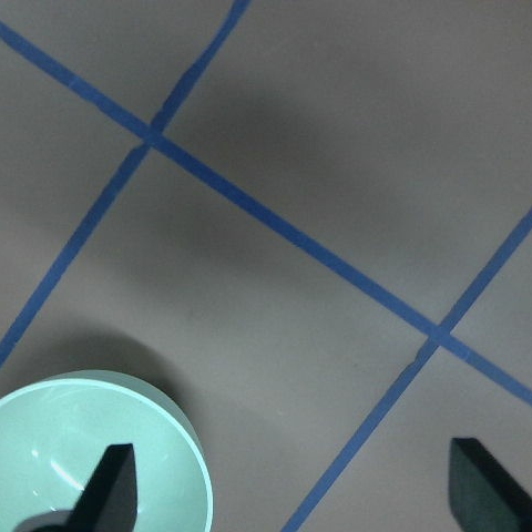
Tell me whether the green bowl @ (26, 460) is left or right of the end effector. Left.
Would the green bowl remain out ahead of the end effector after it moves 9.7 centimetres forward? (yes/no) Yes.
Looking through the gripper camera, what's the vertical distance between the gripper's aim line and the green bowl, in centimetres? Down: 9 centimetres.
